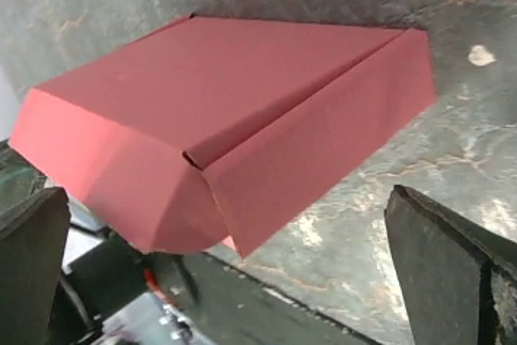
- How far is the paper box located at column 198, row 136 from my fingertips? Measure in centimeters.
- 2.3 centimeters
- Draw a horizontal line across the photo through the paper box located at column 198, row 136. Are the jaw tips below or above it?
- below
